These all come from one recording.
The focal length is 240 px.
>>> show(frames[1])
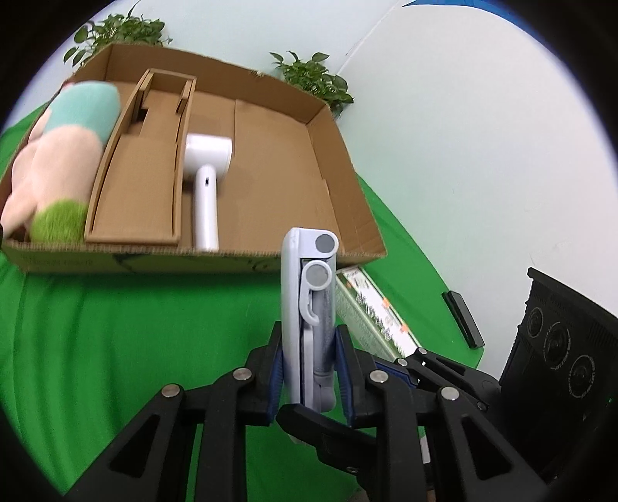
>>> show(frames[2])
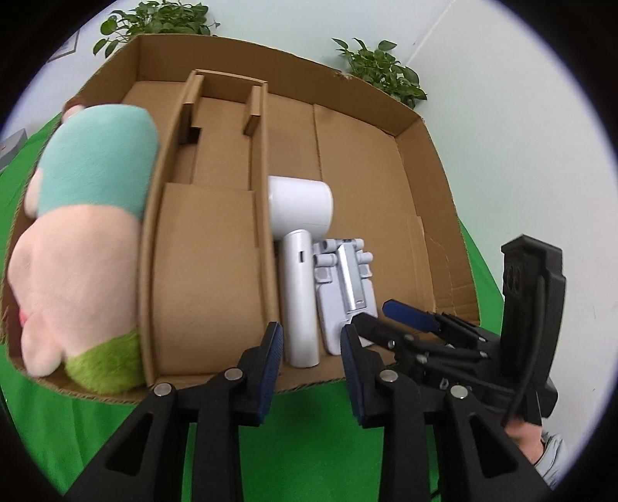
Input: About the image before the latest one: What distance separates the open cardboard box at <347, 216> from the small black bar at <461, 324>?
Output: 39.1 centimetres
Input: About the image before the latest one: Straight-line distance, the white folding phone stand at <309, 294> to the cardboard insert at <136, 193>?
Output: 17.0 centimetres
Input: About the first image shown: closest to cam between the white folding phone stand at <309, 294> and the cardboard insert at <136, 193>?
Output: the white folding phone stand
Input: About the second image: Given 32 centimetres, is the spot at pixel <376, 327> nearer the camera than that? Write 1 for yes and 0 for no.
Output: 1
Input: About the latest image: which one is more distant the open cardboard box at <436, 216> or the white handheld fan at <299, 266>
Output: the open cardboard box
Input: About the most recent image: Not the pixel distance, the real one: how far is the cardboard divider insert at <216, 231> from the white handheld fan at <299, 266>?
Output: 6.8 centimetres
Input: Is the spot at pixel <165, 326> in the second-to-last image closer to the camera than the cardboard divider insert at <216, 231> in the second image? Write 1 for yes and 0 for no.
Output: 0
